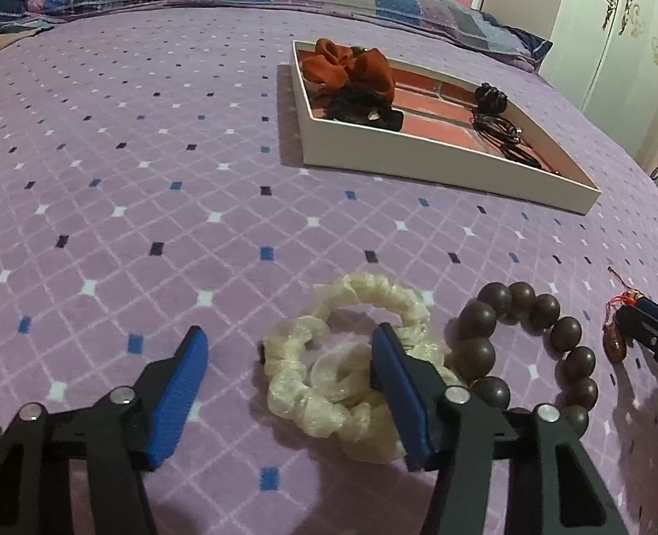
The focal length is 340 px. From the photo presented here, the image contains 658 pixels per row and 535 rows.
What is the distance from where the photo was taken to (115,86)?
0.263 meters

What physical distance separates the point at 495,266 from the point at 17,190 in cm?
31.1

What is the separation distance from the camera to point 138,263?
0.443 feet

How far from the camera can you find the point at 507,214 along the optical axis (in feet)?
0.787

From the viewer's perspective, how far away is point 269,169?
20.7 cm

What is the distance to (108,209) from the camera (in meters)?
0.151

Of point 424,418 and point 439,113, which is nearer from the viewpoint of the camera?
point 424,418

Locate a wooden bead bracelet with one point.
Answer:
(531,352)

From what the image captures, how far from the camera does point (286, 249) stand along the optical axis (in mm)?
164

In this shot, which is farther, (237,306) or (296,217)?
(296,217)

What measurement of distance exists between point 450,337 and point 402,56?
58.4 centimetres

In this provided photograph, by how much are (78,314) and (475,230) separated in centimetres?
23.2

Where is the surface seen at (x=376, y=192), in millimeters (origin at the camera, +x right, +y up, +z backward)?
(32, 49, -214)

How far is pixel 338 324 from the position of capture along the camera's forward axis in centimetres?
14.2

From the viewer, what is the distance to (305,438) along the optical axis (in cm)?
10.7

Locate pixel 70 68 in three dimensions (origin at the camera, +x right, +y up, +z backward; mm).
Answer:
(-348, 271, -295)

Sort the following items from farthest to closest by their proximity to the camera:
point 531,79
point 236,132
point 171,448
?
point 531,79 → point 236,132 → point 171,448

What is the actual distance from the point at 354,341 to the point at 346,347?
0.43 inches
